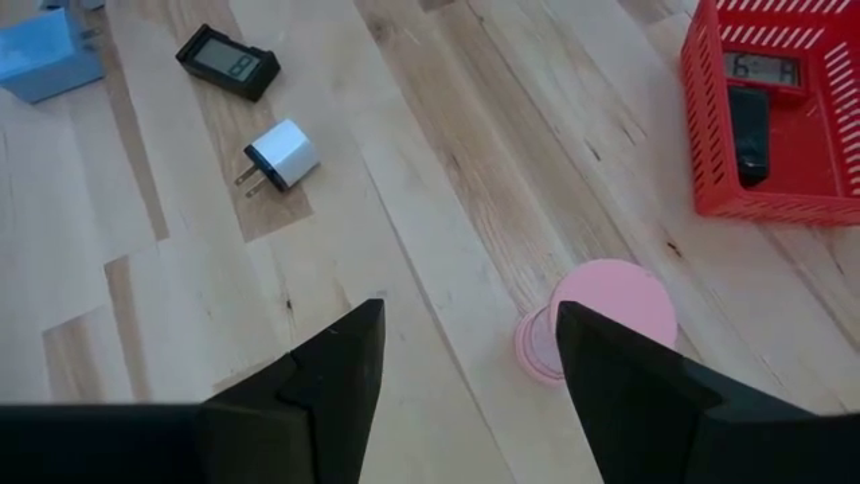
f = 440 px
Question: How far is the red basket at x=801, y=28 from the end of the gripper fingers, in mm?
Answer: around 325 mm

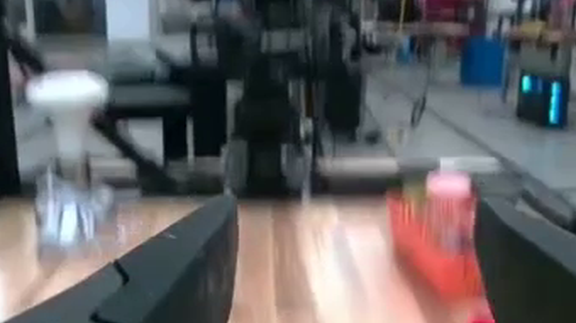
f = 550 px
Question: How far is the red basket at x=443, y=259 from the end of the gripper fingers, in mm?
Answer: around 441 mm

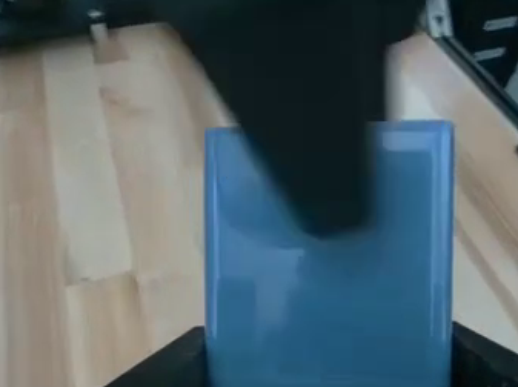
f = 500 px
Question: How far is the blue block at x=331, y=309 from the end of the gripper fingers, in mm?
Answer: around 24 mm

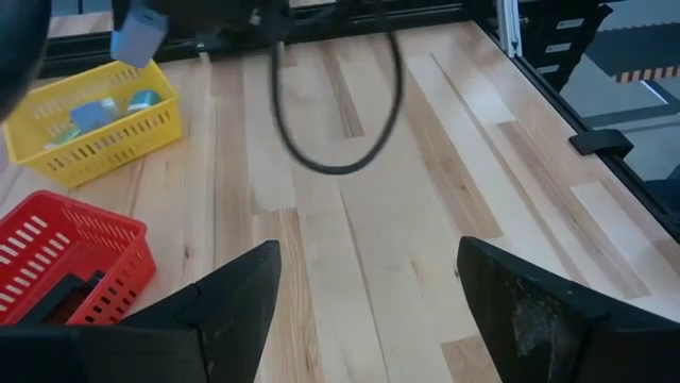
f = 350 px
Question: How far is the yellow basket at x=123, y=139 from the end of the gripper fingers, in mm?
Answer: around 339 mm

